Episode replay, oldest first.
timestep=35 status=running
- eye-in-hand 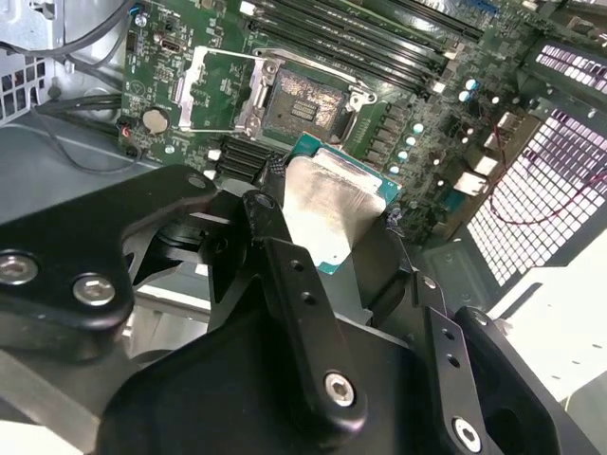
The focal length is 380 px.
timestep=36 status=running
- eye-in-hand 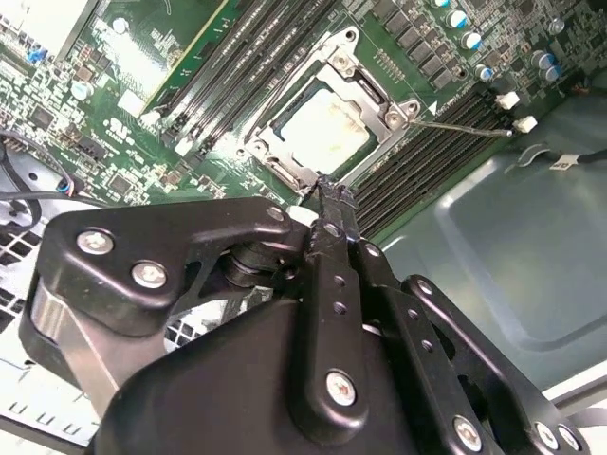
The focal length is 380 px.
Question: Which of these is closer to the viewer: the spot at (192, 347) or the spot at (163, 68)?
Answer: The spot at (192, 347)

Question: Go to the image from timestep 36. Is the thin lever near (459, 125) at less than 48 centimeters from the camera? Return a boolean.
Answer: True

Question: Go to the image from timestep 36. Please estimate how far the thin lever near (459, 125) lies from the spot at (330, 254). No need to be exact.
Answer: 17 centimeters

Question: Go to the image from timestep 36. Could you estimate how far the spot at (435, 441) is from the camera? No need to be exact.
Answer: 6 centimeters

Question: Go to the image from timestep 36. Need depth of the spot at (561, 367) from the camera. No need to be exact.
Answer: 14 centimeters

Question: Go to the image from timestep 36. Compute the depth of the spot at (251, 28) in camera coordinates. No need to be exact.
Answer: 20 centimeters

